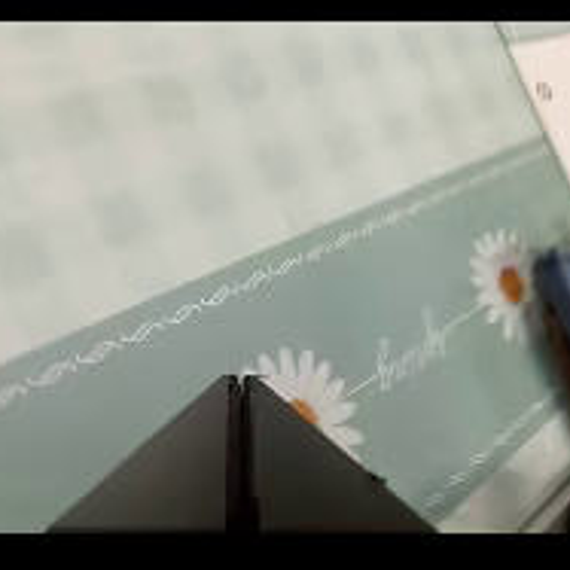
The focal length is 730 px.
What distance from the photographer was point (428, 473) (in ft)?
2.02

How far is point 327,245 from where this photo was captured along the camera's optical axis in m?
0.61

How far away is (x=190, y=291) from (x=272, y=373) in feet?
0.29

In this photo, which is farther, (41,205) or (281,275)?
(281,275)

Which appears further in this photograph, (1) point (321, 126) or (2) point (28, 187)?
(1) point (321, 126)

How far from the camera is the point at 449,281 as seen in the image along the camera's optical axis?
69.3cm

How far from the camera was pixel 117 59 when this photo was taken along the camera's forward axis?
530 millimetres

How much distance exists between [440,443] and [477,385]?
0.251 ft

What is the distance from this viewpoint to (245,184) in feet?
1.89

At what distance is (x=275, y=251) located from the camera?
579 millimetres

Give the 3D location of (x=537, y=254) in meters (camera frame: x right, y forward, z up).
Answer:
(0.267, 0.789, 0.032)

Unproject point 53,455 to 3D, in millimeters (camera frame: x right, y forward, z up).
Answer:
(-141, 438, -104)

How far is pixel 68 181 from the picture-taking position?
485 mm

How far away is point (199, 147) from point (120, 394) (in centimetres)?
20.0

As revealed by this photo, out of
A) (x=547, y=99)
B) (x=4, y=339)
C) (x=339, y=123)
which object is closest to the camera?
(x=4, y=339)

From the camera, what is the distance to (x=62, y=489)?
436 millimetres

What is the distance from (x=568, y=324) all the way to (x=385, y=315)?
23.0 centimetres

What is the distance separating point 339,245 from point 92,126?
0.23 meters

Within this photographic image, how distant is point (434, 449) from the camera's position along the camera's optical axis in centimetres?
62.6

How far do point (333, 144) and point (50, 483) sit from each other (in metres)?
0.37

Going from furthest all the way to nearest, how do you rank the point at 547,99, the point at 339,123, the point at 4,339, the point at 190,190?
the point at 547,99 > the point at 339,123 > the point at 190,190 > the point at 4,339

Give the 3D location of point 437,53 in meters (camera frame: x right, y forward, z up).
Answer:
(0.158, 0.772, 0.242)

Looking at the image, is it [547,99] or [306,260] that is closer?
[306,260]
